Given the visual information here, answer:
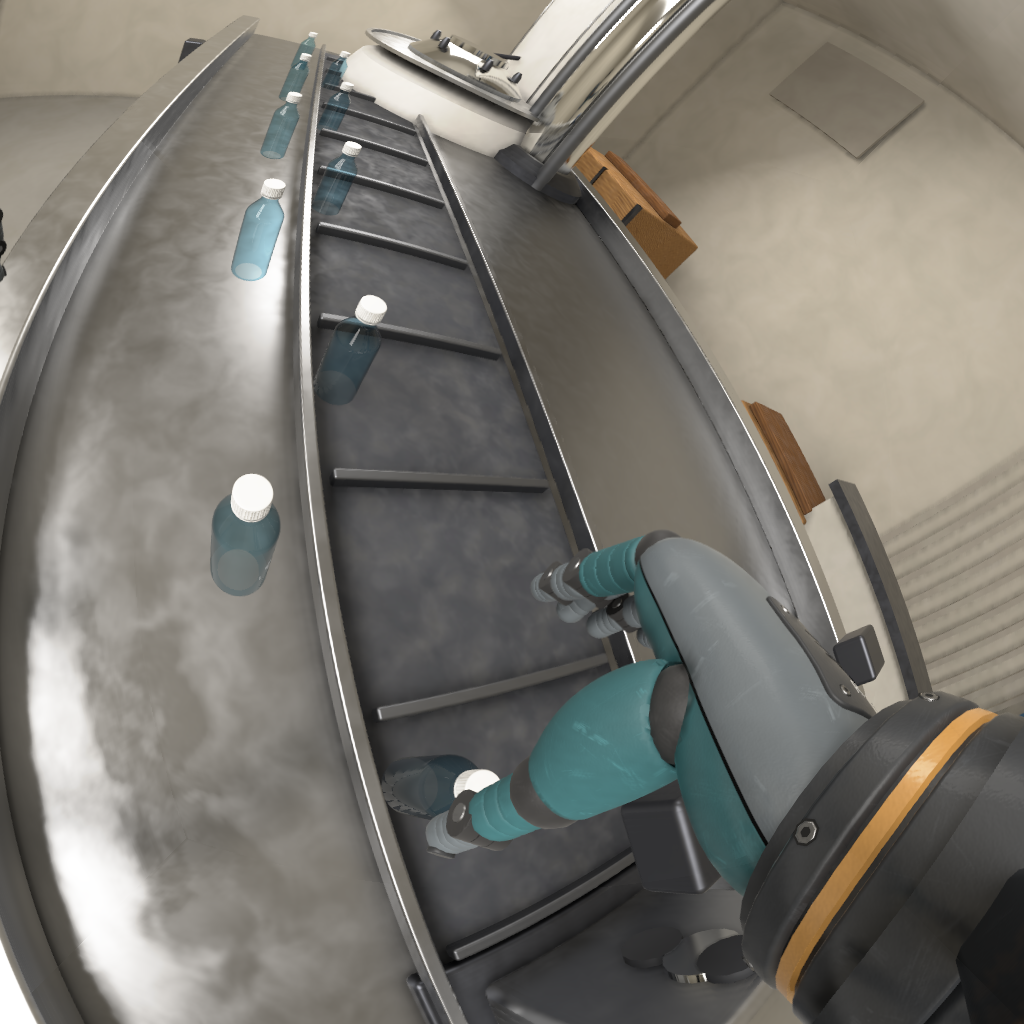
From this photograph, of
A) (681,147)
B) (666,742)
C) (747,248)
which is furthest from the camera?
(681,147)

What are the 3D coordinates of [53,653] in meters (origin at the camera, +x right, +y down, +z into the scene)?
(-0.413, 0.127, 0.281)

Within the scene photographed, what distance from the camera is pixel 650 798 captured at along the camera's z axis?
29.0 centimetres

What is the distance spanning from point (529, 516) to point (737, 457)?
0.815m

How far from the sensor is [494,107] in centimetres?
134.9

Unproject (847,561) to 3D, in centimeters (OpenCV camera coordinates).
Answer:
(150.9, 22.3, 180.0)

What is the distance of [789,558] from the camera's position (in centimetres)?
109.2

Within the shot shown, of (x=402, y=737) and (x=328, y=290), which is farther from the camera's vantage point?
(x=328, y=290)

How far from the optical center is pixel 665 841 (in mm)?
263

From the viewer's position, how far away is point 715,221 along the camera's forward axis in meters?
2.943

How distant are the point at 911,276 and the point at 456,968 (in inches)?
133.24

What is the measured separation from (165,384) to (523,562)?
51.2 centimetres

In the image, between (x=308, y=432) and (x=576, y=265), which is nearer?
(x=308, y=432)

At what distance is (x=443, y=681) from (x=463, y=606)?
0.094 metres

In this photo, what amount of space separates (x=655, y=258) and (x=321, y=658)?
298.7cm

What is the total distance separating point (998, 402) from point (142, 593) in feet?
10.597

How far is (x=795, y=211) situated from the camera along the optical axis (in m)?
2.428

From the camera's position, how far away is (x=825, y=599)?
3.329ft

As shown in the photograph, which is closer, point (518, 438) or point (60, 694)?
point (60, 694)

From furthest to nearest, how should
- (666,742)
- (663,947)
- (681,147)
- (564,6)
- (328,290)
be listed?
(681,147) > (564,6) > (328,290) > (663,947) > (666,742)

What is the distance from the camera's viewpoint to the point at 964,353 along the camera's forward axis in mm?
1704

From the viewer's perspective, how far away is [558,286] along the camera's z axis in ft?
3.763

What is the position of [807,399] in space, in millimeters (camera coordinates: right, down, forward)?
(1826, -695, 2542)
